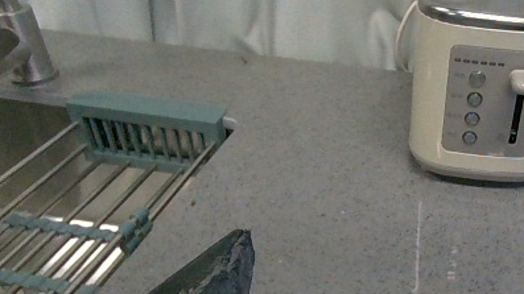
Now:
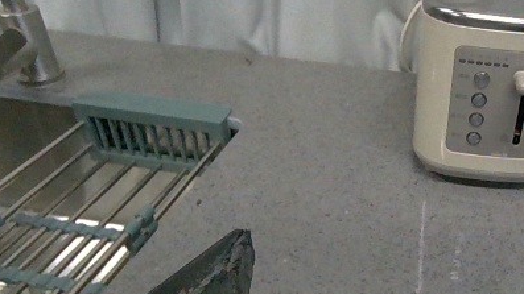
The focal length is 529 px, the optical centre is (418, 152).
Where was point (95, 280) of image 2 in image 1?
[89, 281]
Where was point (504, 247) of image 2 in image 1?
[501, 247]
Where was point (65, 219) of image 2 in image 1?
[59, 220]
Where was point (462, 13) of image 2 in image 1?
[458, 12]
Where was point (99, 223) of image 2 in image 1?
[94, 224]
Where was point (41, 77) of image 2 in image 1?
[35, 77]
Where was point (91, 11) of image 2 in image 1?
[86, 11]
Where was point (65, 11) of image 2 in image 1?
[59, 11]
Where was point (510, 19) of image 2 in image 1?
[506, 17]
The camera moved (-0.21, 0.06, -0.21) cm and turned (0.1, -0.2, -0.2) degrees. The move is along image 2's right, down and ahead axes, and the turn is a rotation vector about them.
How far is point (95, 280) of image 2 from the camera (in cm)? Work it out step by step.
In image 1: (89, 281)
Lens distortion: small
Without the rotation = (89, 281) rotated by (-0.1, 0.2, 0.2) degrees = (91, 281)
Shift in x = 91 − 95 = -4 px, too small to triangulate
Depth by eye ≈ 49.5 cm
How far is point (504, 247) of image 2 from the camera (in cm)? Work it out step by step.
In image 1: (501, 247)
Lens distortion: small
Without the rotation = (501, 247) rotated by (-0.1, 0.2, 0.2) degrees = (503, 248)
Shift in x = 503 − 504 = -1 px, too small to triangulate
Depth by eye ≈ 46.9 cm
